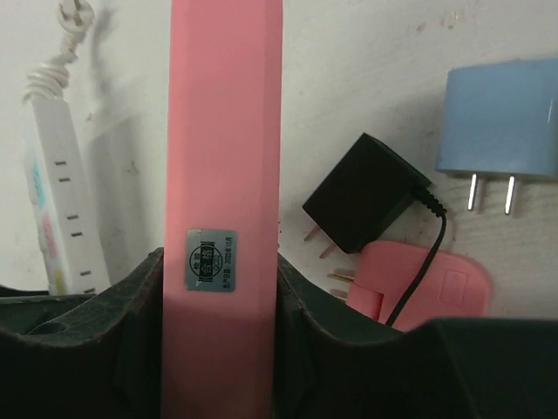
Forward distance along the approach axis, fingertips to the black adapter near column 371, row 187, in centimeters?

4 cm.

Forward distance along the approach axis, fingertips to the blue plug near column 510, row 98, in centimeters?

4 cm.

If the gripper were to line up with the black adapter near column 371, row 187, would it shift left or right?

Right.

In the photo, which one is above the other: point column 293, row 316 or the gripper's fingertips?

The gripper's fingertips.

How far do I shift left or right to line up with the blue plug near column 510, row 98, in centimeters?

Right by 11 cm.

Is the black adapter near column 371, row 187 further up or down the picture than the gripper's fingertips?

Up.

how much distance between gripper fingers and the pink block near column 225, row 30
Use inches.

3 in.

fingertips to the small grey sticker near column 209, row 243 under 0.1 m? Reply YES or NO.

YES.

